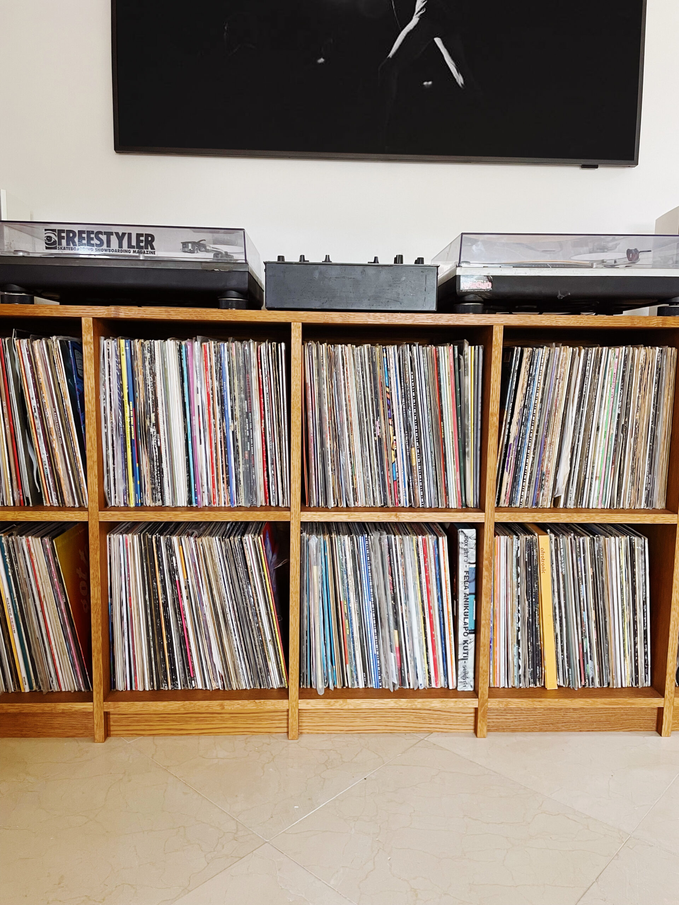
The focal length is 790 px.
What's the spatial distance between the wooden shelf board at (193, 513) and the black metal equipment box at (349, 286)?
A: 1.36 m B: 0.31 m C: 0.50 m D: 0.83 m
C
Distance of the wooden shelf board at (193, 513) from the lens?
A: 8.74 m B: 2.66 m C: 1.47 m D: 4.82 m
C
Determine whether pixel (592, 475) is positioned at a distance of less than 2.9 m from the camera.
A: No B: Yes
B
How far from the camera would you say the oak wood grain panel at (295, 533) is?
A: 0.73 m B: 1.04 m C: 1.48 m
C
